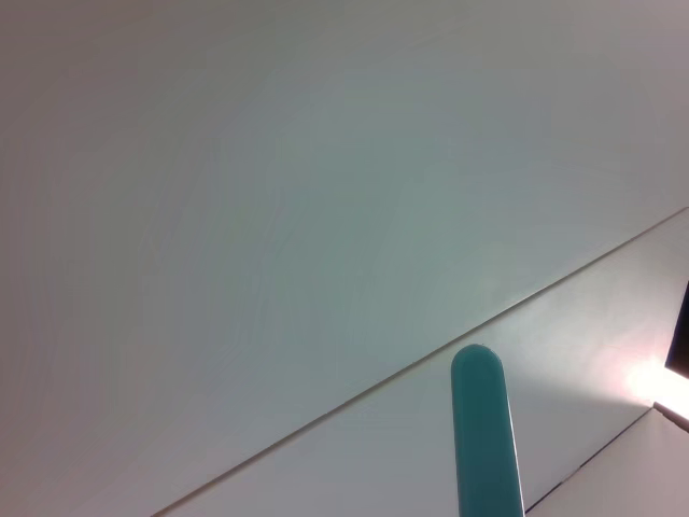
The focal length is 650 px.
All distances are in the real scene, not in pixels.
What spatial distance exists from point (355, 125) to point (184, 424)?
0.814 ft

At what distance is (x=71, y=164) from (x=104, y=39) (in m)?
0.069

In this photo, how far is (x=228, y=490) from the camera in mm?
528

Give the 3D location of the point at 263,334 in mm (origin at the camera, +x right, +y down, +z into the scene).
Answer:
(-55, 55, 488)

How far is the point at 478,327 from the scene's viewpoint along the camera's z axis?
0.657m

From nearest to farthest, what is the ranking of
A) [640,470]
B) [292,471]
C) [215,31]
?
[215,31] → [292,471] → [640,470]

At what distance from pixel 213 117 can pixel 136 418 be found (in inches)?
8.30

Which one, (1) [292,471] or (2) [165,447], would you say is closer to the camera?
(2) [165,447]

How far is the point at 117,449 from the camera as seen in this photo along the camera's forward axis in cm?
45.1

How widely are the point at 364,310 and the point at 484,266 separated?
0.146 meters

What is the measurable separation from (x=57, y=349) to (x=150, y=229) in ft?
0.296

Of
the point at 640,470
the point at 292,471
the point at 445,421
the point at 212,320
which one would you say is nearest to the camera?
the point at 212,320

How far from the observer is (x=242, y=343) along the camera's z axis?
48.0cm

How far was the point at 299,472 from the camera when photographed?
0.572 metres

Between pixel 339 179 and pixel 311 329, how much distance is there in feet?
0.402

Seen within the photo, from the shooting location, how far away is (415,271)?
1.845 ft

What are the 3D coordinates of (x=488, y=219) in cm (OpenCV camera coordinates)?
(13.7, -3.8, 59.6)

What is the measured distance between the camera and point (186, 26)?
14.53 inches

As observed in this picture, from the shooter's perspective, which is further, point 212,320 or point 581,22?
point 581,22

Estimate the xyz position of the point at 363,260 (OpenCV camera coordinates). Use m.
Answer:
(0.021, -0.001, 0.520)

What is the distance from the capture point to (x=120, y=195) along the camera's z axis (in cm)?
38.5

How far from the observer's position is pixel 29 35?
33.0 centimetres
